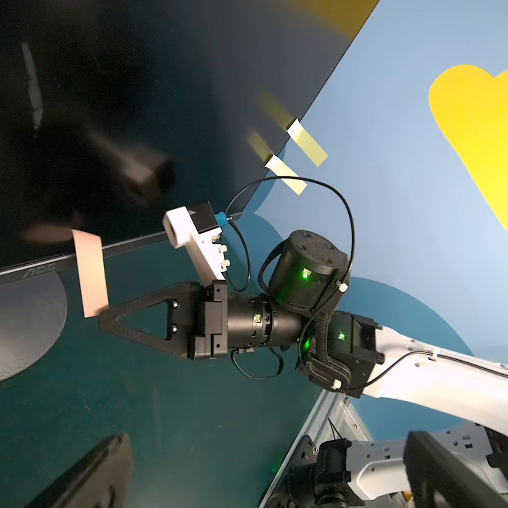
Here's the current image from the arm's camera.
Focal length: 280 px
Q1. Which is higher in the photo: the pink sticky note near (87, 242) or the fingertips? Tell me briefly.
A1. In the photo, the pink sticky note near (87, 242) appears higher than the fingertips.

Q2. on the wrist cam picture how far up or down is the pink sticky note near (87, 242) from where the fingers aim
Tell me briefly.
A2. Approximately 0.003 metres up.

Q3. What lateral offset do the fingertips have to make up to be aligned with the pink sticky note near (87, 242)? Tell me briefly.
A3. Looks like 0.153 metres left.

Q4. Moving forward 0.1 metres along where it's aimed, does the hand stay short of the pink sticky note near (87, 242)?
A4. Yes.

